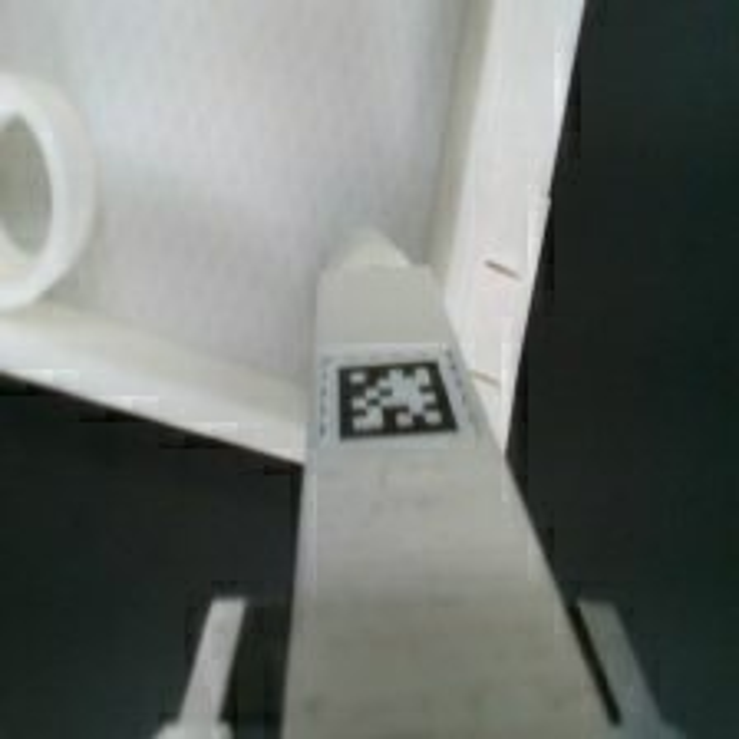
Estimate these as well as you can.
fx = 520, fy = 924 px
Prompt: Camera distance of pixel column 127, row 100?
(A) 0.160 meters
(B) 0.099 meters
Response: (A) 0.160 meters

Prompt: Pixel column 499, row 70 is how far from the camera?
(A) 0.023 meters
(B) 0.155 meters
(C) 0.082 meters
(D) 0.043 meters
Response: (B) 0.155 meters

Prompt: Estimate the distance from the camera to pixel column 239, row 54.
(A) 0.328 meters
(B) 0.082 meters
(C) 0.164 meters
(D) 0.654 meters
Response: (C) 0.164 meters

Prompt: Tell me how far into the scene pixel column 225, row 153 sits, measured from the camera.
(A) 1.544 meters
(B) 0.168 meters
(C) 0.737 meters
(D) 0.351 meters
Response: (B) 0.168 meters

Prompt: How far off is pixel column 11, row 453 from whoever took this picture?
(A) 0.169 meters
(B) 0.082 meters
Response: (A) 0.169 meters

Prompt: How far back from the lens is pixel column 117, row 569?
(A) 0.257 meters
(B) 0.180 meters
Response: (B) 0.180 meters

